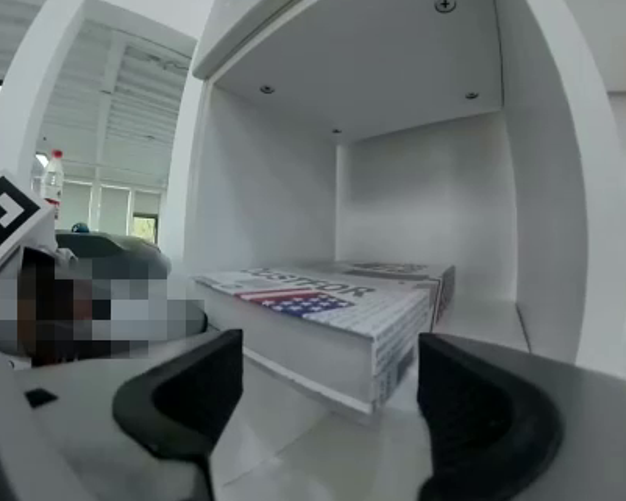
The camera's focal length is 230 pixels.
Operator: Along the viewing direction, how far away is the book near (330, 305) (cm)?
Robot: about 10.6 cm
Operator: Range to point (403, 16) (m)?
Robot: about 0.107 m
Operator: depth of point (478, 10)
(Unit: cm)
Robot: about 8.5 cm
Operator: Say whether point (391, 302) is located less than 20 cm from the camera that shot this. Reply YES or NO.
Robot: YES
